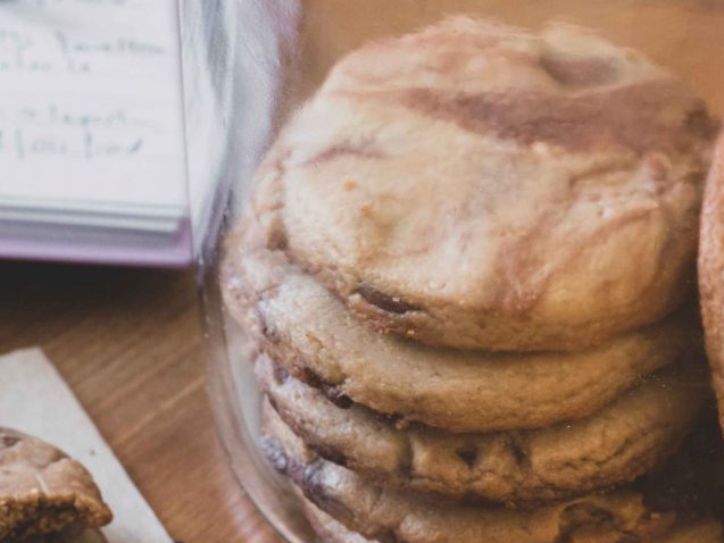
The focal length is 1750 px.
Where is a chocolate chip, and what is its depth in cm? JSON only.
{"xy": [577, 70], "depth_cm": 31.1}
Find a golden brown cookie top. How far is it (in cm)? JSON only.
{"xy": [493, 188], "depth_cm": 29.5}
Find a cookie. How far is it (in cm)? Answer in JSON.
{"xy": [416, 365], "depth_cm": 30.1}
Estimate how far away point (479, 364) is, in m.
0.30
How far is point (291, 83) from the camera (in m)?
0.33
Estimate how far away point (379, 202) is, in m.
0.30
